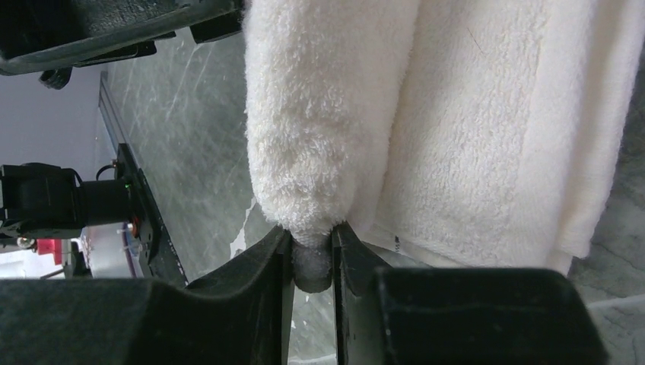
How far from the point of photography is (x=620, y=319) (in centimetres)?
10.0

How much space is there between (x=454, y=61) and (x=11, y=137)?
781 mm

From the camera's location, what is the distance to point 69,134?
650 mm

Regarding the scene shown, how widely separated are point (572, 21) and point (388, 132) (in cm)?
6.9

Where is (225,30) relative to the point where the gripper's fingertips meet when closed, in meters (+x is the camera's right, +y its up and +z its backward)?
(-0.051, 0.102, -0.032)

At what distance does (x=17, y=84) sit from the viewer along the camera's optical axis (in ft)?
1.809

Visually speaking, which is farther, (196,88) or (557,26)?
(196,88)

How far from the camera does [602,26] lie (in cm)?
9.5

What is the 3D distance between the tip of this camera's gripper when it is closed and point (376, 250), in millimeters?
39

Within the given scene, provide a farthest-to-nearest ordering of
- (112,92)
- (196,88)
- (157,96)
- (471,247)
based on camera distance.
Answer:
(112,92) → (157,96) → (196,88) → (471,247)

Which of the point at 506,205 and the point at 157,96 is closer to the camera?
the point at 506,205

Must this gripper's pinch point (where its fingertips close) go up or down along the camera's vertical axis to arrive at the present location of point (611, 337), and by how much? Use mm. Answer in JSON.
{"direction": "down", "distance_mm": 30}

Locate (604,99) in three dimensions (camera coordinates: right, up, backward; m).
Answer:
(0.080, 0.024, -0.095)

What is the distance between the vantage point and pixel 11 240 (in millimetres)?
378

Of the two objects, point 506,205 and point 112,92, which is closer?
point 506,205

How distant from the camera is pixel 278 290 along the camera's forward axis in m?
0.084

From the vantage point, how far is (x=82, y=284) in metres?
0.033

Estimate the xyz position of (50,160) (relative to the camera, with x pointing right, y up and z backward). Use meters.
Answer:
(-0.561, 0.041, -0.658)

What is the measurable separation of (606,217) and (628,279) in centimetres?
1.9

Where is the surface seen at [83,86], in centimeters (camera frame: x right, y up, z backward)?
(-46.1, 17.8, -61.3)

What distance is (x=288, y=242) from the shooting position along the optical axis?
109 millimetres

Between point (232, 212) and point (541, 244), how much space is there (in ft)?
0.747

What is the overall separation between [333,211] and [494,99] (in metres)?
0.069

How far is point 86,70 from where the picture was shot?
0.601 m

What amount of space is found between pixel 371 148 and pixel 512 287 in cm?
9.9

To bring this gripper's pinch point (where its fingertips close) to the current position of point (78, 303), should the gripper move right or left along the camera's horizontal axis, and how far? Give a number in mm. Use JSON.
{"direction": "left", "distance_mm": 19}

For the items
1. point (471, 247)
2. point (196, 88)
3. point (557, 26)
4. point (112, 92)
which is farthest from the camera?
point (112, 92)
